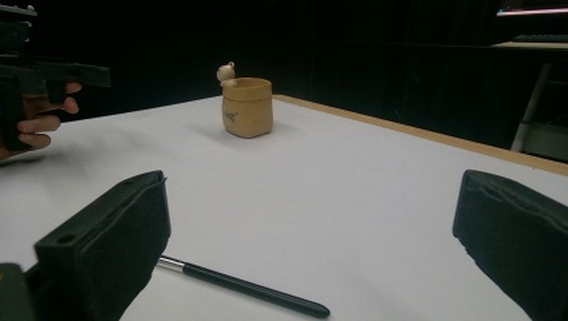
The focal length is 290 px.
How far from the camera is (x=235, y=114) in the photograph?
1.417 ft

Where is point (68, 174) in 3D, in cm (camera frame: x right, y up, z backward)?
(-24.9, -1.7, -33.6)

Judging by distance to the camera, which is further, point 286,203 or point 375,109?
point 375,109

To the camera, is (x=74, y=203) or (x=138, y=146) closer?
(x=74, y=203)

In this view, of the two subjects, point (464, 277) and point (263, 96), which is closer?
point (464, 277)

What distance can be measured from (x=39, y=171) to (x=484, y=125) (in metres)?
2.149

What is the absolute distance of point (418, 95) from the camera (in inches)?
62.22

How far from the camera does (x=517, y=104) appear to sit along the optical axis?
1708mm

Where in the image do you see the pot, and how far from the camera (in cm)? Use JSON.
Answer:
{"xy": [247, 106], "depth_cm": 42.2}

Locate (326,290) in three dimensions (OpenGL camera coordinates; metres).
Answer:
(0.028, -0.086, -0.192)

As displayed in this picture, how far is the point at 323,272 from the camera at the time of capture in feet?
0.675

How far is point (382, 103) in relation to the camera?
1.605 metres

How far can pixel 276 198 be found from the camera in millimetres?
293

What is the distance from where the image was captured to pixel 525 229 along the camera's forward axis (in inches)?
2.55

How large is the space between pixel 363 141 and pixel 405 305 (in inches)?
11.13

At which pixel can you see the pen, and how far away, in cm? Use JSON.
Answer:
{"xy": [241, 285], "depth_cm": 18.7}

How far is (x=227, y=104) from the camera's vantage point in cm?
43.8

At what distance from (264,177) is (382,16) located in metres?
1.454

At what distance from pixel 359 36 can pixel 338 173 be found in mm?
1407
